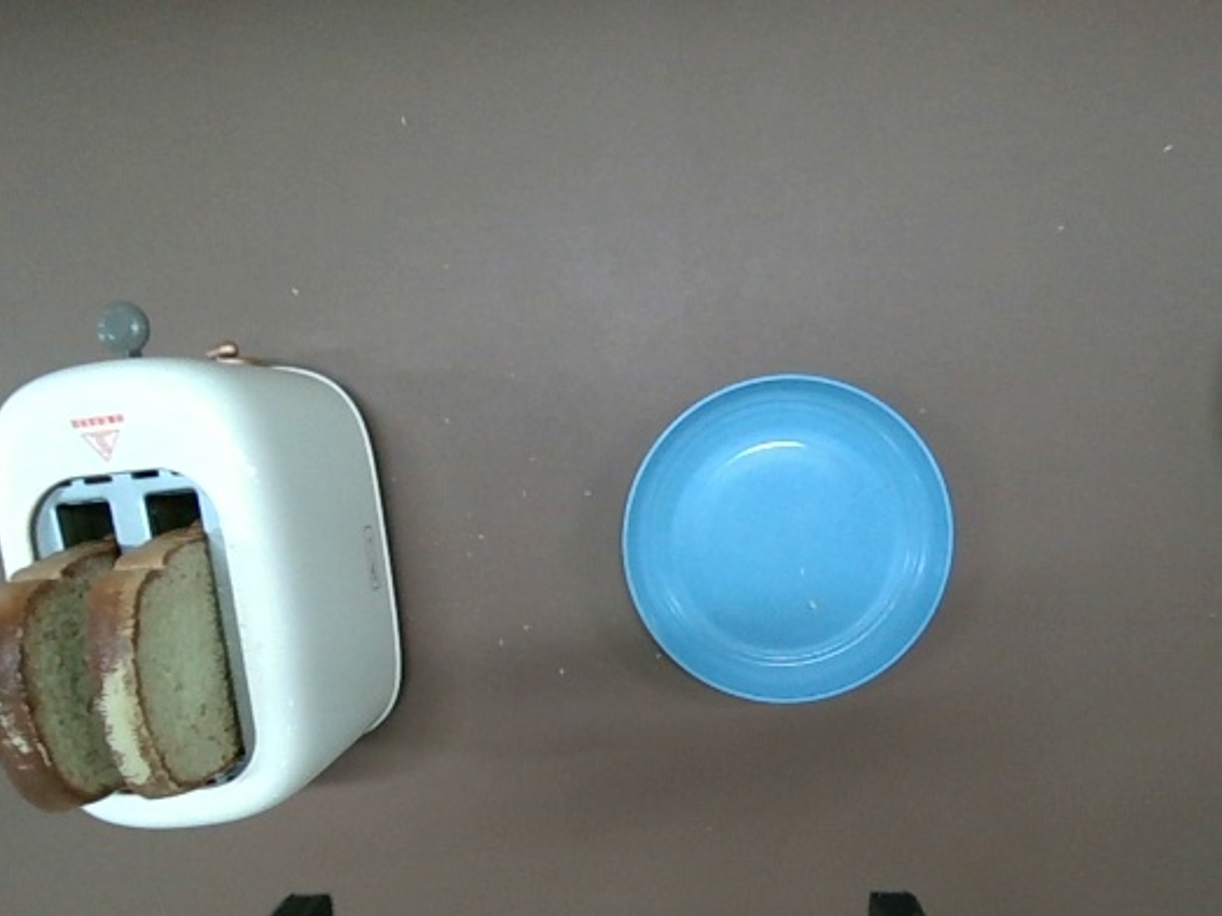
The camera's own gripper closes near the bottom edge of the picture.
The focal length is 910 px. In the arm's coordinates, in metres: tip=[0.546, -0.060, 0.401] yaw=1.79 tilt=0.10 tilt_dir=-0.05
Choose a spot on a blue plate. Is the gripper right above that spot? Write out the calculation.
Blue plate: at (788, 538)
Where the gripper would land: (661, 554)
Gap right in the picture ≈ 0.079 m
Gap up in the picture ≈ 0.008 m
Picture right, in the arm's axes = (cos(yaw), sin(yaw)) = (cos(1.79), sin(1.79)) = (-0.217, 0.976)
Picture up, in the arm's axes = (-sin(yaw), cos(yaw)) = (-0.976, -0.217)
Move = gap right * picture right + gap up * picture up = 0.079 * (-0.217, 0.976) + 0.008 * (-0.976, -0.217) = (-0.025, 0.075) m
Goal = tip + move = (0.546, -0.060) + (-0.025, 0.075) = (0.521, 0.015) m
Distance to move = sqrt((-0.025)^2 + 0.075^2) = 0.079 m
Lined up (within 0.02 m)? 0.079 >= 0.02, so no
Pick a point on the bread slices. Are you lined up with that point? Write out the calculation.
Bread slices: at (106, 667)
Where the gripper would land: (661, 554)
Gap right in the picture ≈ -0.210 m
Gap up in the picture ≈ -0.004 m
Picture right, in the arm's axes = (cos(yaw), sin(yaw)) = (cos(1.79), sin(1.79)) = (-0.217, 0.976)
Picture up, in the arm's axes = (-sin(yaw), cos(yaw)) = (-0.976, -0.217)
Move = gap right * picture right + gap up * picture up = -0.210 * (-0.217, 0.976) + (-0.004) * (-0.976, -0.217) = (0.049, -0.204) m
Goal = tip + move = (0.546, -0.060) + (0.049, -0.204) = (0.595, -0.264) m
Distance to move = sqrt(0.049^2 + (-0.204)^2) = 0.210 m
Lined up (within 0.02 m)? 0.210 >= 0.02, so no
